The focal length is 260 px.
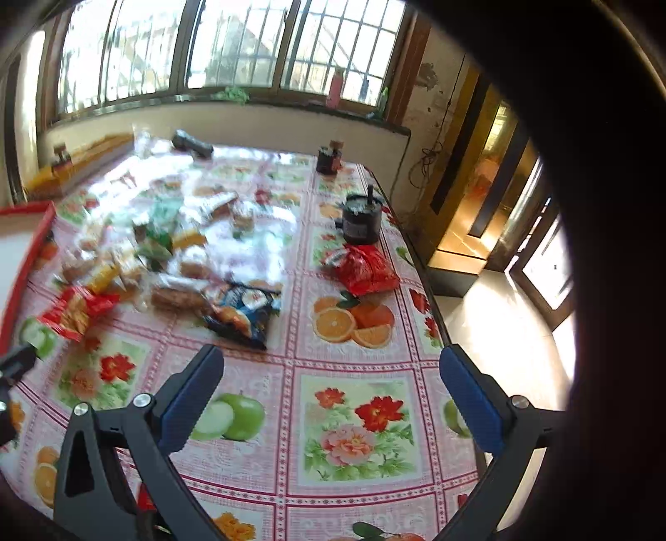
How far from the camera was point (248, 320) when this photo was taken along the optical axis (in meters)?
0.222

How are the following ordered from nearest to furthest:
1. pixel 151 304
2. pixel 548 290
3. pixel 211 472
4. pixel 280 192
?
pixel 211 472
pixel 151 304
pixel 280 192
pixel 548 290

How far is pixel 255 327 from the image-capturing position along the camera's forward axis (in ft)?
0.727

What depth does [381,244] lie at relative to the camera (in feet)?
1.256

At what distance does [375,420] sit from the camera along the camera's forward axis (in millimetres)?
188

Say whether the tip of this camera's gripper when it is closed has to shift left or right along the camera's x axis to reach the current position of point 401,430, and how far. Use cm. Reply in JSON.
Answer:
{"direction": "right", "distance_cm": 5.9}

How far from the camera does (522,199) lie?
1.626 metres

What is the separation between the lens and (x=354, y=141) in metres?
1.224

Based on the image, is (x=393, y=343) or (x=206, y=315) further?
(x=393, y=343)

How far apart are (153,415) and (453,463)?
0.739ft

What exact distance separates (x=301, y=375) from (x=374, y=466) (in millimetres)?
101

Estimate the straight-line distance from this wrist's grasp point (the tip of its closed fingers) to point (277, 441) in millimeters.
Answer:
104

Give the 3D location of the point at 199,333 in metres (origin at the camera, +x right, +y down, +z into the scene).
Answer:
(-0.124, 0.056, 0.217)

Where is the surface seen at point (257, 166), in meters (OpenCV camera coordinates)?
(-0.174, -0.259, 0.559)

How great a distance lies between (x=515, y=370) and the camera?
3.824 ft

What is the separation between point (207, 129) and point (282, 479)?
4.711ft

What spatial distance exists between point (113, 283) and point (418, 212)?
1.581 m

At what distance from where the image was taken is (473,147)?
1.023 m

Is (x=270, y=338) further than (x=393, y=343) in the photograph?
No

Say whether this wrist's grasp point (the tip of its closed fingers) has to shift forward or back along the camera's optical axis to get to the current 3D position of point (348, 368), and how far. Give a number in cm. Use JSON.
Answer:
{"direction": "forward", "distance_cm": 9.6}

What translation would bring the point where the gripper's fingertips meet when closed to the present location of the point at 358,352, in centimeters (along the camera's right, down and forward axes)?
(2.6, 3.9, 11.2)

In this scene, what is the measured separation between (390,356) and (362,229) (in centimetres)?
18.8

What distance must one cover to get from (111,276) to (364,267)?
29.2 centimetres

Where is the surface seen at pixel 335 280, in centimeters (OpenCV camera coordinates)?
(0.7, 0.7, 31.5)

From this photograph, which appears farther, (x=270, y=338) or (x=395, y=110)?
(x=395, y=110)

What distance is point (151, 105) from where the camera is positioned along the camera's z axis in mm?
911

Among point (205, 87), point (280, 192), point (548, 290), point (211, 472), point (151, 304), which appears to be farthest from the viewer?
point (548, 290)
